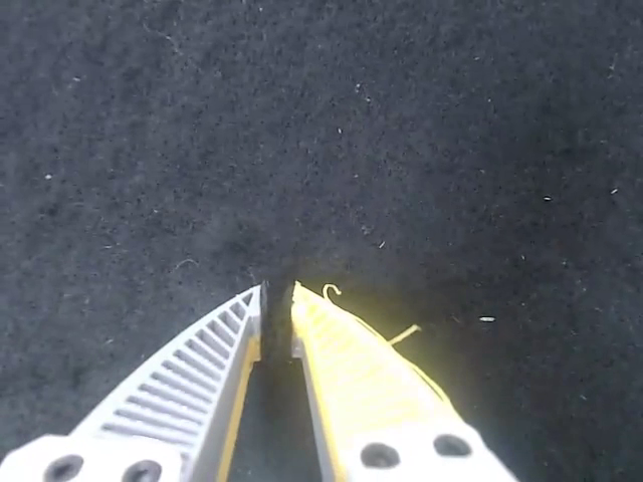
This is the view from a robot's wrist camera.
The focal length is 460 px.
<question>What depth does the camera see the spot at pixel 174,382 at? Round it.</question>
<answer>Approx. 9 centimeters.</answer>
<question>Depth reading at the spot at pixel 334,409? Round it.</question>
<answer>Approx. 8 centimeters.</answer>
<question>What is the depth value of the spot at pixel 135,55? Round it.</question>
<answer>Approx. 13 centimeters.</answer>
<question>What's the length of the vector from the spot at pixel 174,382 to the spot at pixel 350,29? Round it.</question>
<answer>Approx. 11 centimeters.</answer>
